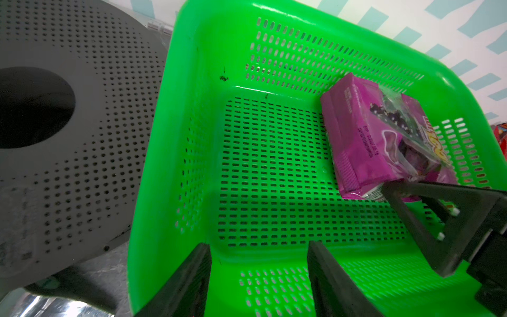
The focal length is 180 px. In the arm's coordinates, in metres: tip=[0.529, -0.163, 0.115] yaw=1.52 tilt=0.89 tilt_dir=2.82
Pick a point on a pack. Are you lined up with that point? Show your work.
Pack: at (379, 142)
Going straight down, the gripper lands at: (226, 242)
Error right in the picture ≈ 0.153 m
Error up in the picture ≈ 0.095 m
Picture right, in the arm's axes = (cos(yaw), sin(yaw)) = (cos(1.52), sin(1.52)) = (0.051, 0.999)
Picture up, in the arm's axes = (-sin(yaw), cos(yaw)) = (-0.999, 0.051)
Move = error right * picture right + error up * picture up = 0.153 * (0.051, 0.999) + 0.095 * (-0.999, 0.051) = (-0.087, 0.158) m
Target = tip + move = (0.529, -0.163) + (-0.087, 0.158) = (0.442, -0.005) m
Length of the move = sqrt((-0.087)^2 + 0.158^2) = 0.180 m
Lined up (within 0.02 m)? 0.180 >= 0.02, so no
